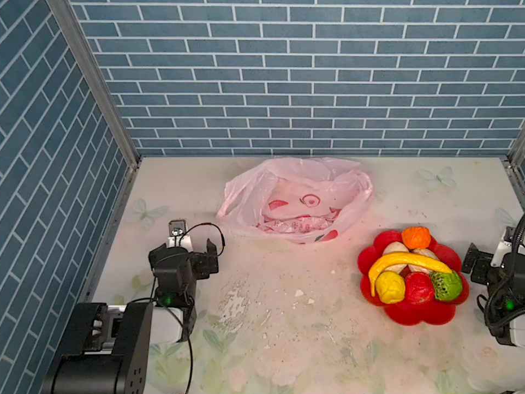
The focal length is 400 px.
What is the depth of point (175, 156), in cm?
128.0
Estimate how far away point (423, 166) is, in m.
1.23
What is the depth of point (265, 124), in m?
1.18
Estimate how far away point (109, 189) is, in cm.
115.2
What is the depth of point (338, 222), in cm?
97.2
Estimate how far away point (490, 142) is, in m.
1.23
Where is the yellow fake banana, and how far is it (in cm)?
(404, 258), 91.0 cm
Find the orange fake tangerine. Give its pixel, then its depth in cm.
(415, 237), 94.7 cm
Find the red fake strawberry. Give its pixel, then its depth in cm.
(419, 289), 89.4 cm
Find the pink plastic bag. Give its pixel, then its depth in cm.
(299, 200), 113.1 cm
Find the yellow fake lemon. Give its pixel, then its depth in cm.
(391, 287), 89.7 cm
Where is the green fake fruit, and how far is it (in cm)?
(447, 286), 88.6 cm
